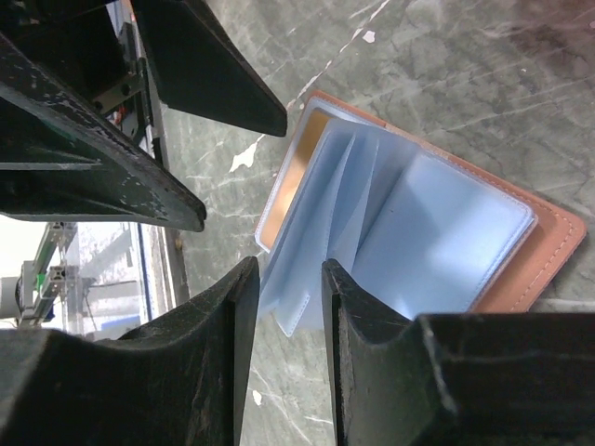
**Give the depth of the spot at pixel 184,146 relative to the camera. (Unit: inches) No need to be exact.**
15 in or so.

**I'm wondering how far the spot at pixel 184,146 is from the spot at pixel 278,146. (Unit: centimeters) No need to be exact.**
Close to 15 cm.

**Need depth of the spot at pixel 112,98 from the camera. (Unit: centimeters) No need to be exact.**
18 cm.

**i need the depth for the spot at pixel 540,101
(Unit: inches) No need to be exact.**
Roughly 5 in from the viewpoint.

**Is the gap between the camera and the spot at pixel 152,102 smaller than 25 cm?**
no

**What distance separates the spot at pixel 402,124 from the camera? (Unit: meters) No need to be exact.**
0.18 m or so.

